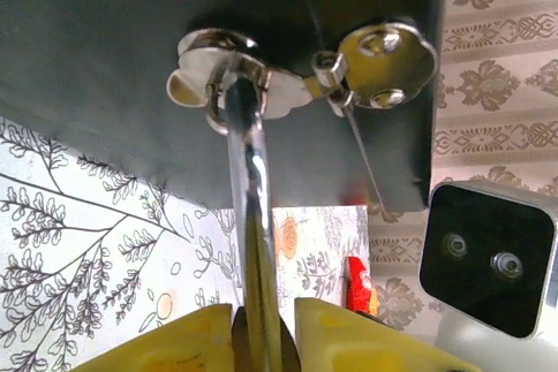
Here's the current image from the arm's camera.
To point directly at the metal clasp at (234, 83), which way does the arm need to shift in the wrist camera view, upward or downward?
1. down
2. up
2. up
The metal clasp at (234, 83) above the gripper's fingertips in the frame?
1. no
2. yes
2. yes
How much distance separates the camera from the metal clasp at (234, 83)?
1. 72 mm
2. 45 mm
1. 72 mm
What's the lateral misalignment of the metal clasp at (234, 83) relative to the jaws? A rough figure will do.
Left 6 mm
